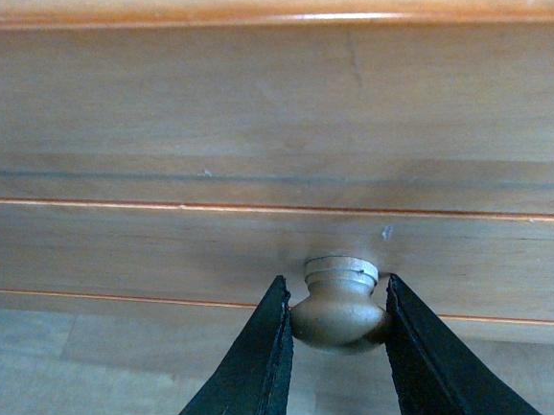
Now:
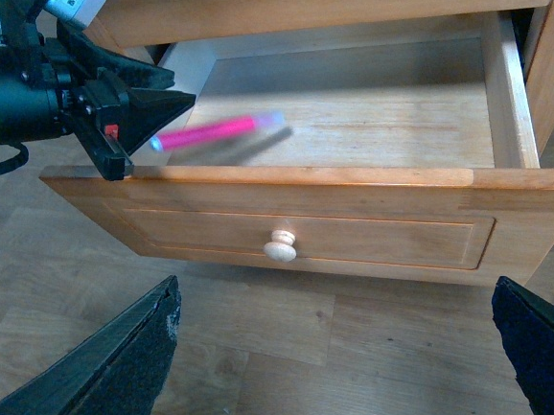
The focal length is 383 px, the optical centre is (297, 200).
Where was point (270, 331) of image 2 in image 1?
out of view
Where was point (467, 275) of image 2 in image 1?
out of view
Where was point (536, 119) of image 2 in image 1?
out of view
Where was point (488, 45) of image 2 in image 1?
out of view
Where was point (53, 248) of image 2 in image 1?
out of view
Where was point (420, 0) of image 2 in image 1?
out of view
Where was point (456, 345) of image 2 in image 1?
out of view
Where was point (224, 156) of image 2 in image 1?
hidden
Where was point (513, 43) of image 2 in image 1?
out of view
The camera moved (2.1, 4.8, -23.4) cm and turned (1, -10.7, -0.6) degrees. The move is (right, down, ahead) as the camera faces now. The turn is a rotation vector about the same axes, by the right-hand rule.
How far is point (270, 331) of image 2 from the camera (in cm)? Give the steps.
Match in image 1: out of view, so can't triangulate
Depth ~ 60.8 cm
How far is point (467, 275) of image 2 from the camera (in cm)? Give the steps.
Match in image 1: out of view, so can't triangulate
Depth ~ 29.7 cm
